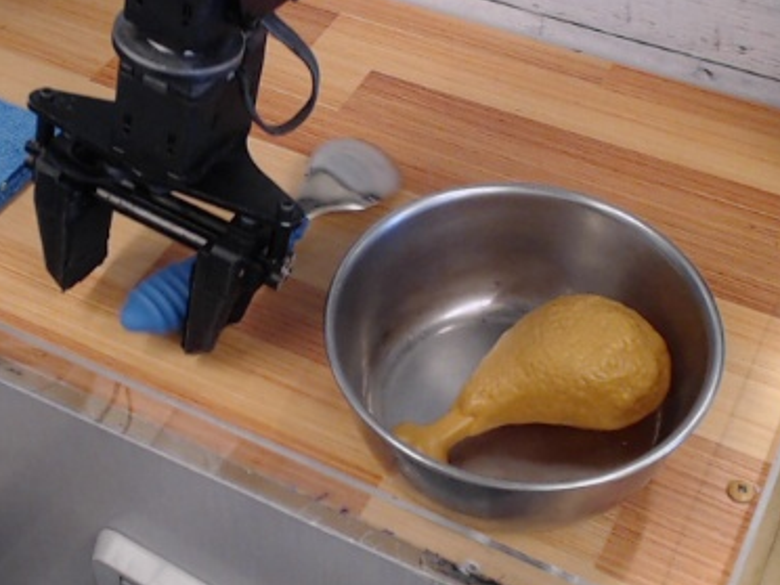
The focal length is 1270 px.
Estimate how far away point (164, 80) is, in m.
0.38
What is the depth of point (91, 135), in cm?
41.4
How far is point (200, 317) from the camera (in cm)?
42.1
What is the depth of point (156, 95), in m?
0.39
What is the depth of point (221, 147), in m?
0.42
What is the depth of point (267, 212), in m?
0.40
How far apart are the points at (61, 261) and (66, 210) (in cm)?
2.2
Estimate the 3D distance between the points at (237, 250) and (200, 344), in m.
0.04
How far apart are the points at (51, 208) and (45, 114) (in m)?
0.03
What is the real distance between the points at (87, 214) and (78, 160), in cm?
2.3
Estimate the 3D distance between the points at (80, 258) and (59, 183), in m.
0.04
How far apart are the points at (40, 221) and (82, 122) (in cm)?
4.1
